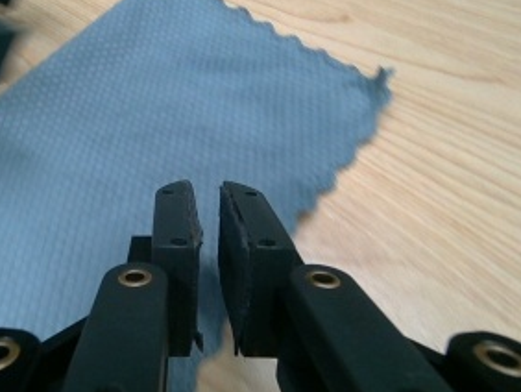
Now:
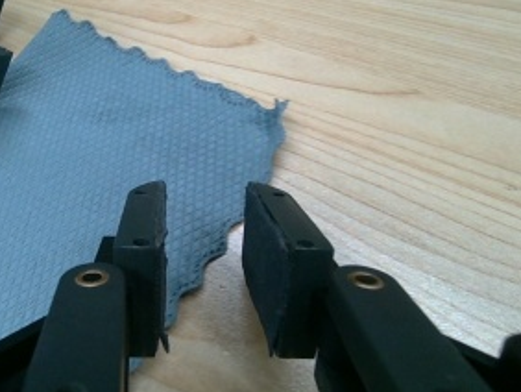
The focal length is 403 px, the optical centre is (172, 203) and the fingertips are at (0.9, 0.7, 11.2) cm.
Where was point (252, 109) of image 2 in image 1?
[354, 75]
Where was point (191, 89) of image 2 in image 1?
[294, 53]
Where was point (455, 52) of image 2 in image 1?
out of view
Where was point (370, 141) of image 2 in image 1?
[459, 114]
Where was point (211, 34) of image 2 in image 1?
[308, 8]
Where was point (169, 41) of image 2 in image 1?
[268, 9]
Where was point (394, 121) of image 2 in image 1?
[479, 100]
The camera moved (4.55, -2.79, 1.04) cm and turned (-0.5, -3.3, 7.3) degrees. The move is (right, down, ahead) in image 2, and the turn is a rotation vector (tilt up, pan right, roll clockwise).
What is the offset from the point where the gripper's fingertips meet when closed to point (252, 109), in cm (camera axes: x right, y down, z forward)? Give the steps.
Same point in image 1: (354, 75)
Lens distortion: small
With the camera's turn undone = (354, 75) rotated by (0.5, 3.3, -7.3) degrees = (365, 43)
Disparity in x = 365 − 252 = 113 px
Pixels from centre = 365 − 172 = 193 px
Depth = (focal length × move right − pixels from centre × move ahead) ÷ disparity = (403 × 4.55 − 193 × 1.04) ÷ 113 = (1833.65 − 200.72) ÷ 113 = 1632.93 ÷ 113 = 14.5 cm
Right of the camera = (x − centre x) × depth ÷ focal length = (252 − 172) × 14.5 ÷ 403 = 2.9 cm
Down from the camera = (y − centre y) × depth ÷ focal length = (109 − 203) × 14.5 ÷ 403 = -3.4 cm
Offset = (right, down, depth) − fingertips = (2.9, -3.4, 14.5) − (0.9, 0.7, 11.2) = (2.0, -4.1, 3.3) cm
Is that point where the fingertips would close? no
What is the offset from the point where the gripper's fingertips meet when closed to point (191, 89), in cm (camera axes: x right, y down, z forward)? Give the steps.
Same point in image 1: (294, 53)
Lens distortion: small
With the camera's turn undone = (294, 53) rotated by (0.5, 3.3, -7.3) degrees = (299, 30)
Disparity in x = 299 − 191 = 108 px
Pixels from centre = 299 − 172 = 127 px
Depth = (focal length × move right − pixels from centre × move ahead) ÷ disparity = (403 × 4.55 − 127 × 1.04) ÷ 108 = (1833.65 − 132.08) ÷ 108 = 1701.57 ÷ 108 = 15.8 cm
Right of the camera = (x − centre x) × depth ÷ focal length = (191 − 172) × 15.8 ÷ 403 = 0.7 cm
Down from the camera = (y − centre y) × depth ÷ focal length = (89 − 203) × 15.8 ÷ 403 = -4.5 cm
Offset = (right, down, depth) − fingertips = (0.7, -4.5, 15.8) − (0.9, 0.7, 11.2) = (-0.2, -5.2, 4.6) cm
Is that point where the fingertips would close? no
